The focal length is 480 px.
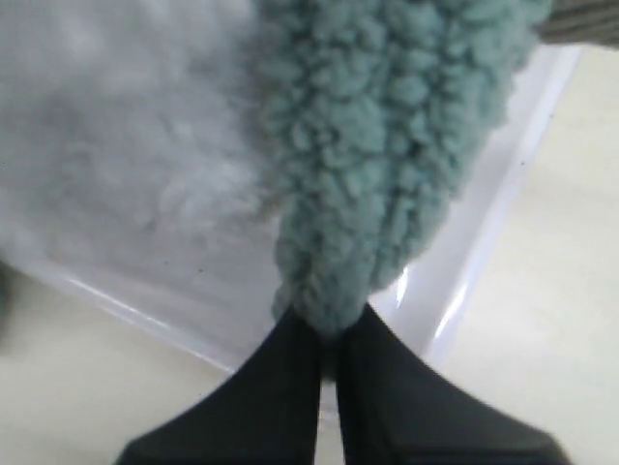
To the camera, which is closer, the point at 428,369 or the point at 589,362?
the point at 428,369

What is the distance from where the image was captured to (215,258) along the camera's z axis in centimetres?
16.6

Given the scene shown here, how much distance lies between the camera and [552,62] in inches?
7.31

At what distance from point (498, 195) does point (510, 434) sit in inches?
5.26

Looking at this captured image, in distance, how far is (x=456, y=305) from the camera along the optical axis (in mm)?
171

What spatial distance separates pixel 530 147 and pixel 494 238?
0.038 metres

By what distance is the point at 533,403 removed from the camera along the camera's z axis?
17.3cm

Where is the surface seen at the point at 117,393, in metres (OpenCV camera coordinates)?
(-0.064, 0.060, 0.161)

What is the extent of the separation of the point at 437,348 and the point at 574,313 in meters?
0.055

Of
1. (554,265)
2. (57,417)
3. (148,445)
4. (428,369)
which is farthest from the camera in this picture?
(554,265)

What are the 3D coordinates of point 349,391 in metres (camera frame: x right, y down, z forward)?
(0.007, 0.032, 0.087)

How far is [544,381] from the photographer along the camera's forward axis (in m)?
0.175

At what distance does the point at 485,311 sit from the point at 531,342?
20 mm

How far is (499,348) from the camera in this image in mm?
175

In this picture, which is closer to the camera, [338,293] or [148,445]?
[148,445]

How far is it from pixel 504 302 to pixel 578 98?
87 millimetres

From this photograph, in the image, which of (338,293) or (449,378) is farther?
(449,378)

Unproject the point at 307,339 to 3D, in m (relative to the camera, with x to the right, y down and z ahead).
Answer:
(0.000, 0.024, 0.089)

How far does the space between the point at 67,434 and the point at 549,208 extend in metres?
0.188

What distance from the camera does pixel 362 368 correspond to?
3.08 inches

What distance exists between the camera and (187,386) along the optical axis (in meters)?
0.164

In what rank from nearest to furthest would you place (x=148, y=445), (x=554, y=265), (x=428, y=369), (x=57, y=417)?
1. (x=148, y=445)
2. (x=428, y=369)
3. (x=57, y=417)
4. (x=554, y=265)

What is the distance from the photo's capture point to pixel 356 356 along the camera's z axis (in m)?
0.083
